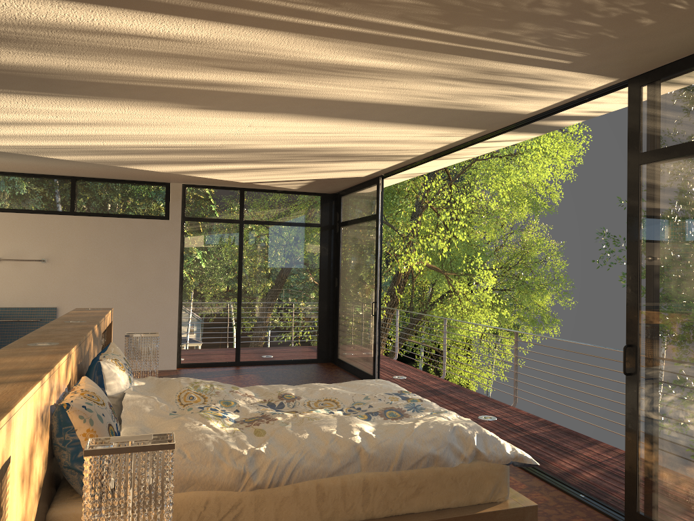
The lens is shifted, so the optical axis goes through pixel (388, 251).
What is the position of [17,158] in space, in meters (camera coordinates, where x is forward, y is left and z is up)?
(3.87, 2.39, 0.60)

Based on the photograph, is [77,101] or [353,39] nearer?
[353,39]

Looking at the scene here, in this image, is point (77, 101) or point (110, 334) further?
point (110, 334)

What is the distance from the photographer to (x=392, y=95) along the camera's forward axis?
306 cm

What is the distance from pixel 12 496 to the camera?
5.55 feet

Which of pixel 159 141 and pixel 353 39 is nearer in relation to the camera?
pixel 353 39

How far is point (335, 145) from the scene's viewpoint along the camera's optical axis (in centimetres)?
443

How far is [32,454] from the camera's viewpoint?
1966 mm

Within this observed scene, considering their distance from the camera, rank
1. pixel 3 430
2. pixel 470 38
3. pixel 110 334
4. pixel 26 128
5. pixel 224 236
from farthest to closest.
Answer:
pixel 224 236 → pixel 110 334 → pixel 26 128 → pixel 470 38 → pixel 3 430

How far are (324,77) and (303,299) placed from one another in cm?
637

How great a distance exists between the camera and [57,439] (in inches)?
90.9

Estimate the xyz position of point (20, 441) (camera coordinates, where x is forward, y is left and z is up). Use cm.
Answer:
(178, 109, -56)

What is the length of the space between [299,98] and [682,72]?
6.32ft

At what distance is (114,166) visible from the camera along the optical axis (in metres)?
4.21

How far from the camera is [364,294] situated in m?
7.51

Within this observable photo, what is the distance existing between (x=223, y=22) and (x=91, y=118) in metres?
1.29

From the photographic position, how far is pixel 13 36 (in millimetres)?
1725

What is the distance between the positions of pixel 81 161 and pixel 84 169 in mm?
1360

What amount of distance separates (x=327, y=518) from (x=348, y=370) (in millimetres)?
5486

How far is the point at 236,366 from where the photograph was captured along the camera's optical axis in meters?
8.28

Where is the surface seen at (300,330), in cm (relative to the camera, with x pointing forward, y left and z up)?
(866, 128, -113)

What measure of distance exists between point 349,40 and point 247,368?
6.69m

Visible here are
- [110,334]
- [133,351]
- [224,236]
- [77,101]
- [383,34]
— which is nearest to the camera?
[383,34]
